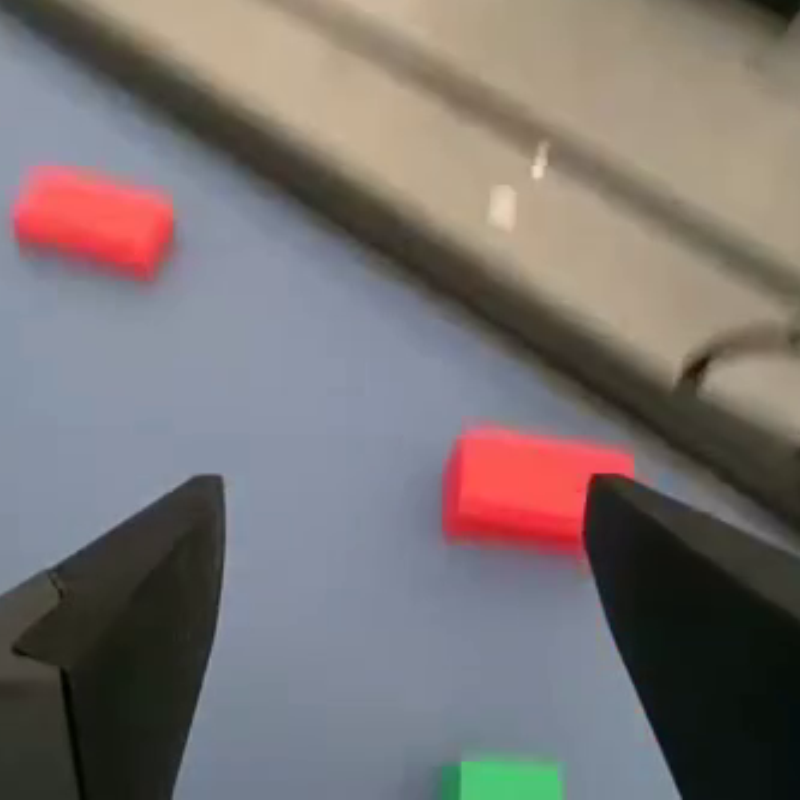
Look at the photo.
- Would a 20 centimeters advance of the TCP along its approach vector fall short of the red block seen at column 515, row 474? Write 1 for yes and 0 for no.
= 0
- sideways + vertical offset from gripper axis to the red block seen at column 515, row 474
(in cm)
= right: 5.1, down: 6.7
